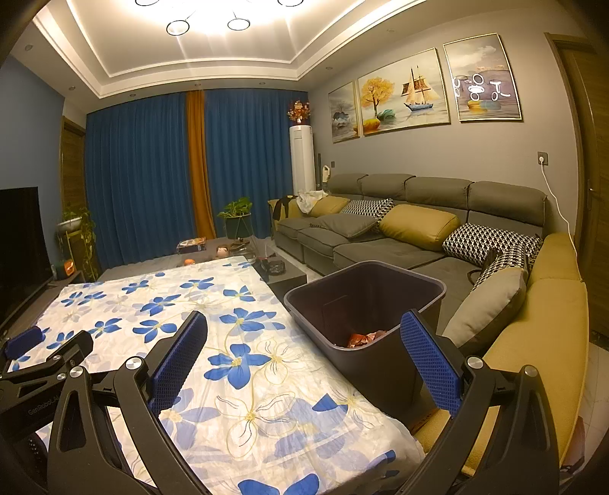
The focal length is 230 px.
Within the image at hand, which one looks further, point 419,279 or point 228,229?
point 228,229

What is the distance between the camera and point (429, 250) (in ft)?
4.867

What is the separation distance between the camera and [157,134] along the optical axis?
258.8 cm

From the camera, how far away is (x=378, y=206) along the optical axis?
205.6cm

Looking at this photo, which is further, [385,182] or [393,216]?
[385,182]

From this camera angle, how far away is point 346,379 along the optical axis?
282 millimetres

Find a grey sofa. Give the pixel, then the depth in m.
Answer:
[381,233], 1.940 m

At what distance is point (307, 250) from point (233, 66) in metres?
2.754

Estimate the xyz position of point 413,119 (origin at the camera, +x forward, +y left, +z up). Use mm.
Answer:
(1835, -1071, 1259)

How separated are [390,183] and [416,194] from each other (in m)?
0.341

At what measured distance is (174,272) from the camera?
2.325 feet

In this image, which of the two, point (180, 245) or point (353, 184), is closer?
point (180, 245)

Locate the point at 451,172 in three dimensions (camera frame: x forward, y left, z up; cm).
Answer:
(164.3, -127.5, 66.3)

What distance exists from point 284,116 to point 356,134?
1374 mm

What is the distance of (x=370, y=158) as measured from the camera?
8.326 ft

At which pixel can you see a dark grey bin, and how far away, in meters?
(384, 365), 0.279 meters

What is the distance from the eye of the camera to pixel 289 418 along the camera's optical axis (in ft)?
0.740

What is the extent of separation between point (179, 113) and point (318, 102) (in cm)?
214.3

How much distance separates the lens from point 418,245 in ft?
5.084
